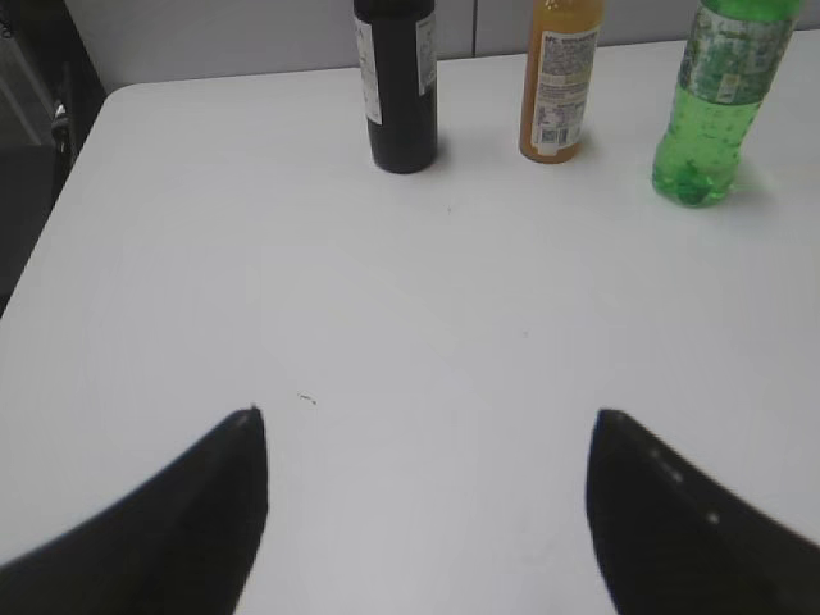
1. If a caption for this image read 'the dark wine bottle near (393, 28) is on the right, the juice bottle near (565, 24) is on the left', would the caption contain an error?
yes
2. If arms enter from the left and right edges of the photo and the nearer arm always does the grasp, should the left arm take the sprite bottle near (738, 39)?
no
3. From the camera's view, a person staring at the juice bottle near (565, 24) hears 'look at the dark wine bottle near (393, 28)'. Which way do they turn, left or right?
left
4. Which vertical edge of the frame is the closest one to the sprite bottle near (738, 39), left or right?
right
